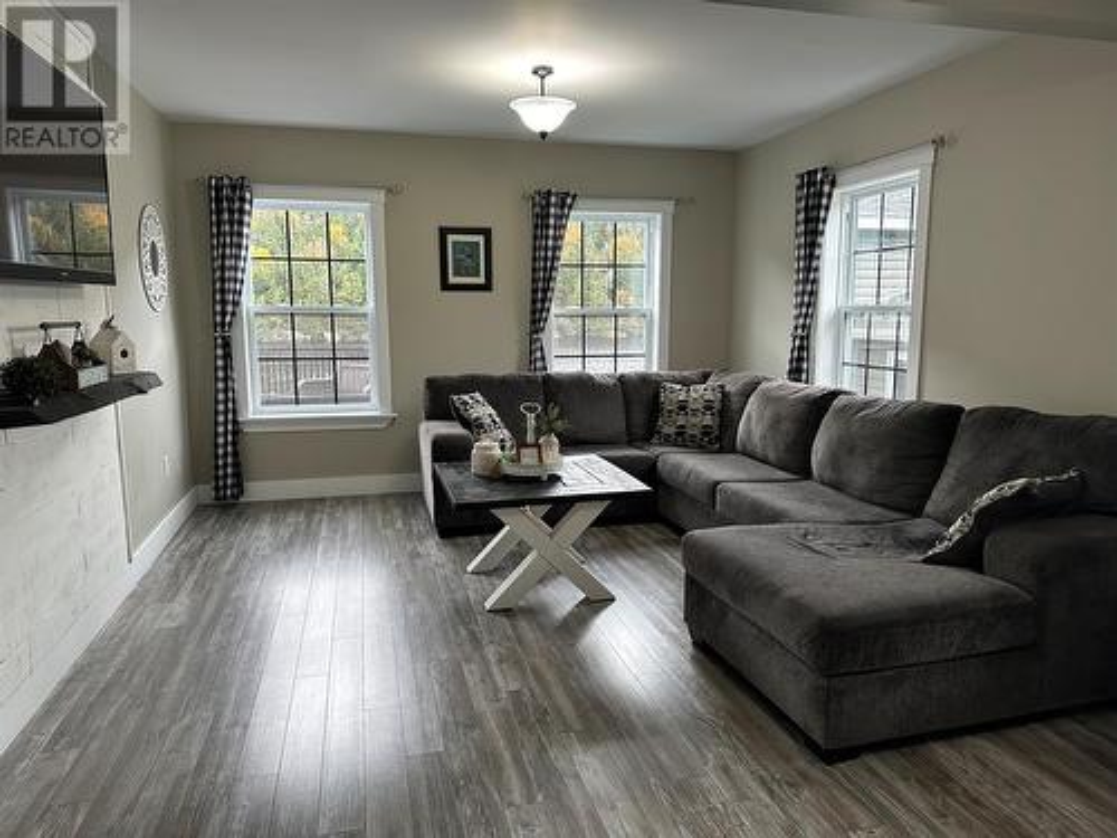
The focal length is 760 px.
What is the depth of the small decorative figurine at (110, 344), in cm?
328.7
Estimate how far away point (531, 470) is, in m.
3.581
